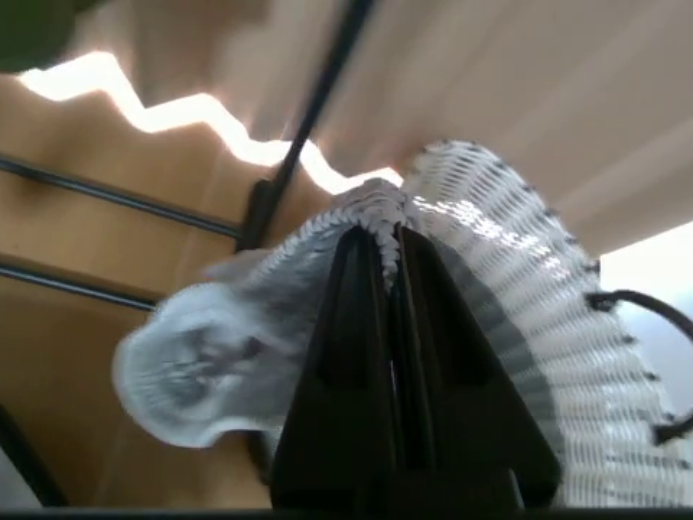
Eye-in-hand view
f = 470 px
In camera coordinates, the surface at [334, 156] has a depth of 91.2 centimeters.
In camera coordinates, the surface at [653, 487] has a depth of 45.3 centimeters.
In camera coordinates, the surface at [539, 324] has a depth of 54.8 centimeters.
